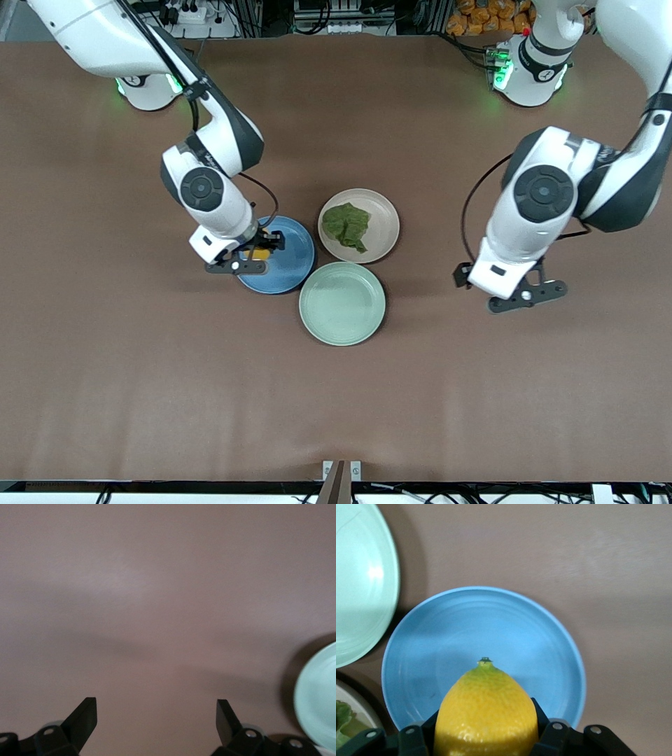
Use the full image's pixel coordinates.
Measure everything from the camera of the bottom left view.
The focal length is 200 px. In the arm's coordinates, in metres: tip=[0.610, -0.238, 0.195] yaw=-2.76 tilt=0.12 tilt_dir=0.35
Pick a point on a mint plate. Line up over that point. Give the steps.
Mint plate: at (317, 698)
Going straight down, the gripper lands at: (177, 657)
Error right in the picture: about 0.229 m
Error up in the picture: about -0.065 m
Picture right, in the arm's axes = (cos(yaw), sin(yaw)) = (cos(-2.76), sin(-2.76)) = (-0.928, -0.372)
Picture up, in the arm's axes = (-sin(yaw), cos(yaw)) = (0.372, -0.928)
Move = error right * picture right + error up * picture up = 0.229 * (-0.928, -0.372) + (-0.065) * (0.372, -0.928) = (-0.237, -0.025) m
New position = tip + move = (0.610, -0.238) + (-0.237, -0.025) = (0.373, -0.263) m
Distance to move = sqrt((-0.237)^2 + (-0.025)^2) = 0.238 m
Already lined up (within 0.02 m)? 0.238 >= 0.02, so no
